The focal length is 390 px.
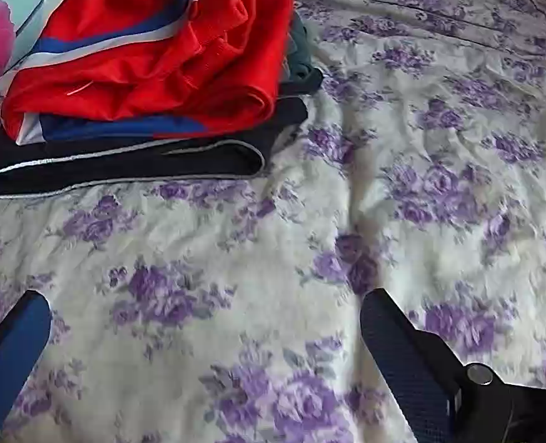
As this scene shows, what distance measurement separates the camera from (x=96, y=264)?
0.651ft

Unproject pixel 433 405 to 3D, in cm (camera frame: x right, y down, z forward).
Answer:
(3.8, 4.2, 7.6)

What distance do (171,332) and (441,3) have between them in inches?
17.90

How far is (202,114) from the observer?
0.765ft

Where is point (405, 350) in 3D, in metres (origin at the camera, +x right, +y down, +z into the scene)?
(0.034, 0.033, 0.089)

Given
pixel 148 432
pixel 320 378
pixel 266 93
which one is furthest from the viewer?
pixel 266 93

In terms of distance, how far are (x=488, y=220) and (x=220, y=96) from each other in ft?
0.599

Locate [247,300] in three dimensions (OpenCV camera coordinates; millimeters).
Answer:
(-11, 38, 183)

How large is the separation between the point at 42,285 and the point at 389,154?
236 mm

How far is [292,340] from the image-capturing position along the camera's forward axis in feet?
0.553

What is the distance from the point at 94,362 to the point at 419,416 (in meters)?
0.143

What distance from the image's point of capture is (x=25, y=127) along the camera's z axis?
0.235 m

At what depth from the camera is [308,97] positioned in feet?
1.014

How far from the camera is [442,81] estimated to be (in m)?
0.324

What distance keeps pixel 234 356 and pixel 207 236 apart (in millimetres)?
73

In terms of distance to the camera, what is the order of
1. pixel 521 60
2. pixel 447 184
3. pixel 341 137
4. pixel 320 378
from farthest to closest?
pixel 521 60 > pixel 341 137 > pixel 447 184 > pixel 320 378

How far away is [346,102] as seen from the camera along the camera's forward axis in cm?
30.5

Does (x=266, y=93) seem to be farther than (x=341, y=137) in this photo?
No

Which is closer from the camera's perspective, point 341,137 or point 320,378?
point 320,378

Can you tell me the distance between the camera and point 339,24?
38.9cm

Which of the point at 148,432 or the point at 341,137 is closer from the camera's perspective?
the point at 148,432

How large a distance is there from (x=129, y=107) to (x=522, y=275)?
0.265m

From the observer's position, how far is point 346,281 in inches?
7.55
